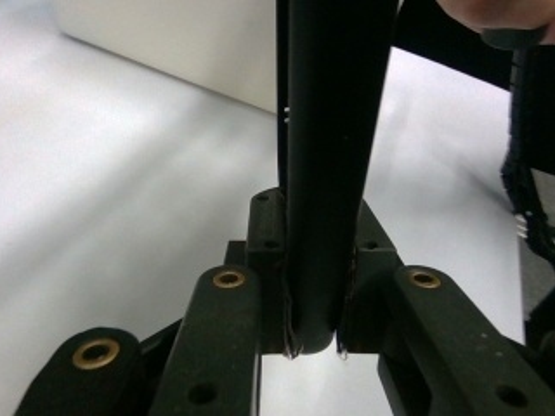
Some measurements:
How far is the case at column 333, row 129 from me, looking through this camera, in centimetres? Round it. Leave out the unit.
6
How far does the point at column 215, row 26 lie from the point of view of this shot, in centimetres? Round it. Leave out the unit.
26
What is the distance between the camera and the point at column 111, row 304, in centimetres? Round it. Leave out the unit.
18
How do the point at column 59, row 115 and the point at column 514, row 314 compare, which is closer to the camera?
point at column 514, row 314
Compute the depth of the point at column 92, row 222 in camera coordinates. In centimetres, please. Round it. Leave out the unit.
21
What's the range from the camera to the point at column 352, row 65, in centimetres? Round it. Leave out the unit.
5
Work out how far the point at column 191, row 266 is from the camera's viewpoint. In centimetres, please. Round it. Leave out the unit.
20
